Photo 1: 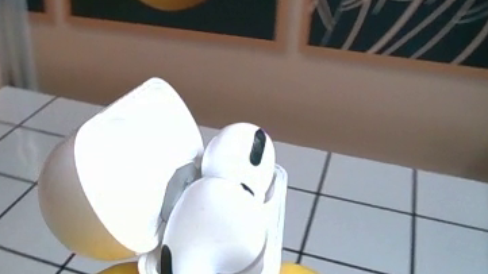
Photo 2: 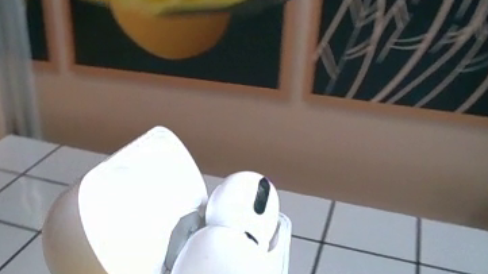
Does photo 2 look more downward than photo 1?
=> no
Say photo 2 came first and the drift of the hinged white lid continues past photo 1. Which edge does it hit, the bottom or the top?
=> the top
